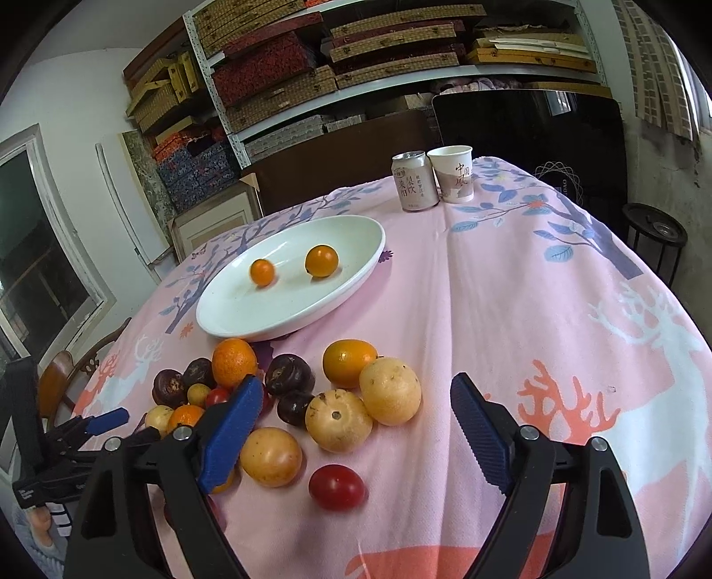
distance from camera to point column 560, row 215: 25.9cm
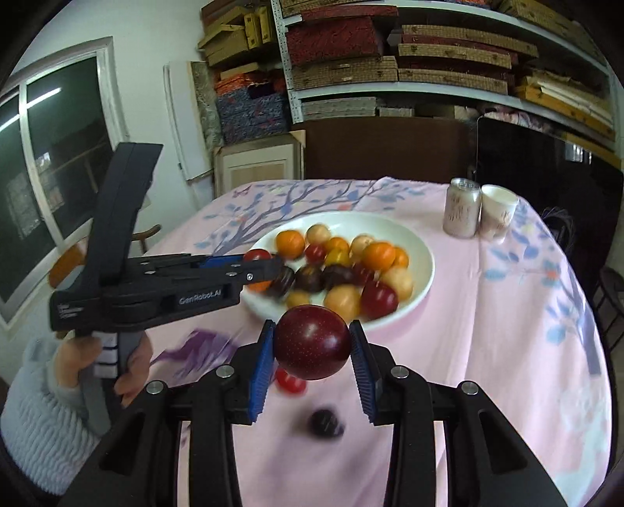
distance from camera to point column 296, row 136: 112.2cm
